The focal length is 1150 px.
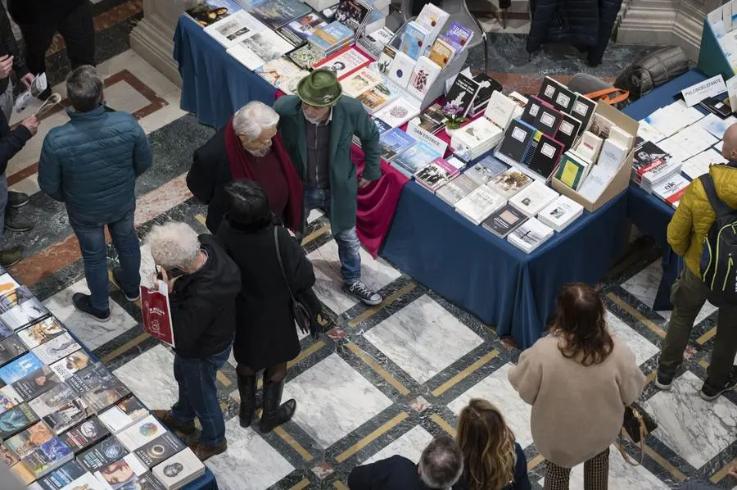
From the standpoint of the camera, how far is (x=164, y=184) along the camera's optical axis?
25.6ft

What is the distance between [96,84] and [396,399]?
7.91 feet

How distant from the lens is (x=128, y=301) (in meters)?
7.05

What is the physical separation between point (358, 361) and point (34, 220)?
7.98 feet

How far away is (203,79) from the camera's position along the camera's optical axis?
8023 millimetres

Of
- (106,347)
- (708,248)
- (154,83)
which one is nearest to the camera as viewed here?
(708,248)

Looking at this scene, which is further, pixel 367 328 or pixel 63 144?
pixel 367 328

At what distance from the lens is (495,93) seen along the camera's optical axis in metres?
7.11

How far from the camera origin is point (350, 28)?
7.88 meters

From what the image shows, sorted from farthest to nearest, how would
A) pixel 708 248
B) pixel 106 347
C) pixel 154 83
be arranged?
pixel 154 83 → pixel 106 347 → pixel 708 248

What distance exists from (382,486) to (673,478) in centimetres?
238

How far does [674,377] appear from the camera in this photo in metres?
6.71

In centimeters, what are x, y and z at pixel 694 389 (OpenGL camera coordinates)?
(190, -84, -666)

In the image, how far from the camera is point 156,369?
6656 millimetres

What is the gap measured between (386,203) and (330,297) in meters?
0.69

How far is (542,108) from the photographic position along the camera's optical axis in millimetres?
6879

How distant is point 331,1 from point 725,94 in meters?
2.76

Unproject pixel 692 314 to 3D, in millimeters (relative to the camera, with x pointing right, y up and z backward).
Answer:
(1762, -376, -6230)

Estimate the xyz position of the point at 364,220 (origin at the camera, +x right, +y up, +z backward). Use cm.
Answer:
(-2, 16, -720)

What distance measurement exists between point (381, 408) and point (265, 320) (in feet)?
4.15

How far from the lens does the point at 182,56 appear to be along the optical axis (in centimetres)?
808

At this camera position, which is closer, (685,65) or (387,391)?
(387,391)

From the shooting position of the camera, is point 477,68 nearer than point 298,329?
No
